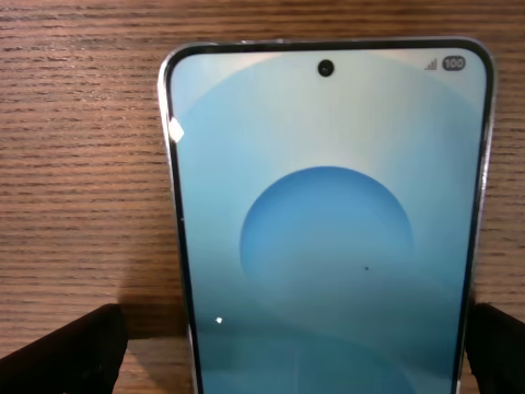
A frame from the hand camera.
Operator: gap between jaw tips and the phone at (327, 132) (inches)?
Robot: 2.0 inches.
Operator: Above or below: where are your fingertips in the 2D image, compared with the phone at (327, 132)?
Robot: Below.
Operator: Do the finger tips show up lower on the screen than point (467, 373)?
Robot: No.
